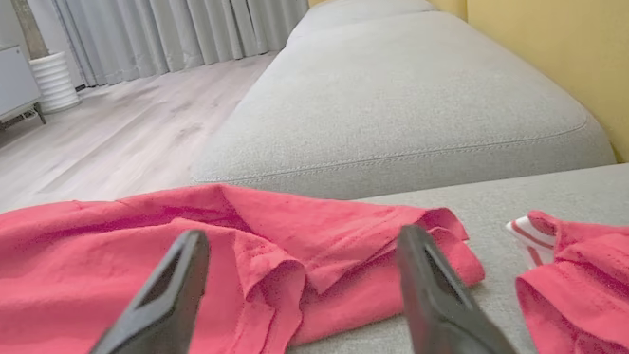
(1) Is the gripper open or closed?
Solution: The gripper is open, with its two fingers apart.
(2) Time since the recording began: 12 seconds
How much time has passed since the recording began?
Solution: 12 seconds have passed since the recording began.
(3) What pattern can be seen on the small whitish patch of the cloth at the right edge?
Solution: It has stripes.
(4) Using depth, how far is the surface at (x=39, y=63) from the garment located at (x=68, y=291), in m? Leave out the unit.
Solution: 3.23
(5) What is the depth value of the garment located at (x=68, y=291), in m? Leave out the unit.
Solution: 0.25
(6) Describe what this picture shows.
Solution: Pinkish-red cloth items lie on a grey sofa with a yellow back, in front of a gripper, with a pale floor and grey curtains in the background.
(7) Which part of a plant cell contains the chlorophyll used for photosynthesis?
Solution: Chlorophyll is found in the chloroplasts.
